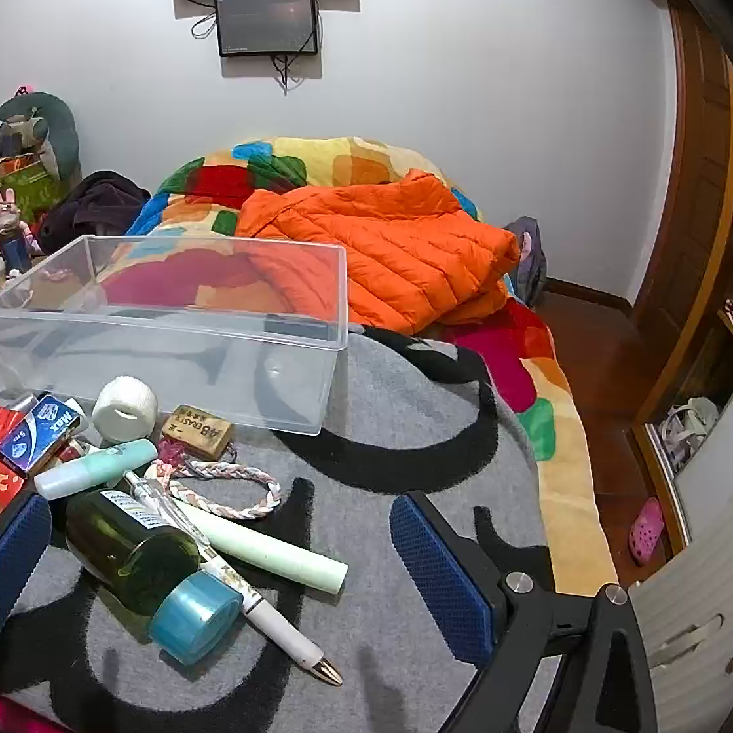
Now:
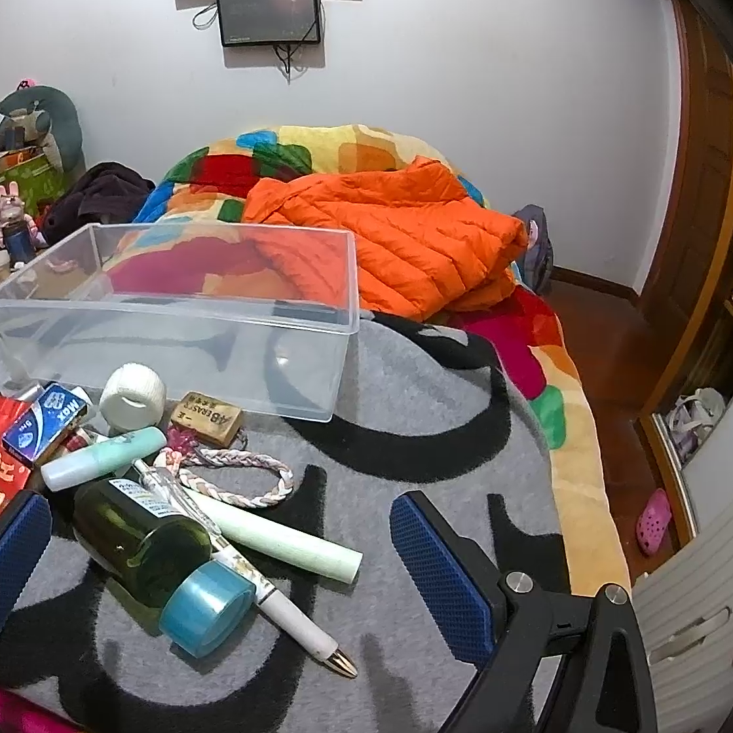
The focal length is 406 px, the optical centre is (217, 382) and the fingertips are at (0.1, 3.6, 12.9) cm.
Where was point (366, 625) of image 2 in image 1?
[352, 635]
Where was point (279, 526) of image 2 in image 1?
[267, 538]
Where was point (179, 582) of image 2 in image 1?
[168, 591]
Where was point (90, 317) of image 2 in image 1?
[83, 329]
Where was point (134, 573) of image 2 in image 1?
[124, 582]
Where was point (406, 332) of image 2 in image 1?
[396, 346]
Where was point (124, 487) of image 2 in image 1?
[115, 498]
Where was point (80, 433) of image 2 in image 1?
[72, 445]
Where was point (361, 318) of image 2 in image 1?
[351, 332]
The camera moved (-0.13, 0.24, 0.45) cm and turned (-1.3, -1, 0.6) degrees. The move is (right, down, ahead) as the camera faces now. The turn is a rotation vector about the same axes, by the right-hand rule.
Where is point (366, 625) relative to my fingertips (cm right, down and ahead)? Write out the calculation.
Same point in image 1: (352, 635)
Lens distortion: too large to triangulate
Estimated depth: about 14.8 cm
Right of the camera: about 6.7 cm
Down from the camera: about 10.8 cm
Offset = (right, down, depth) - fingertips = (6.7, 10.8, 14.8) - (0.1, 3.6, 12.9) = (6.6, 7.2, 1.9) cm
Between the fingers? no
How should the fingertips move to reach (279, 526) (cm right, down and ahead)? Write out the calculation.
Same point in image 1: (267, 538)
Lens distortion: small
Without the rotation = (267, 538) rotated by (1.3, 1, -0.6) degrees = (275, 527)
Disparity in x = 275 - 279 = -4 px, too small to triangulate
Estimated depth: about 17.8 cm
Right of the camera: about 2.9 cm
Down from the camera: about 6.7 cm
Offset = (right, down, depth) - fingertips = (2.9, 6.7, 17.8) - (0.1, 3.6, 12.9) = (2.8, 3.1, 4.9) cm
Between the fingers? no
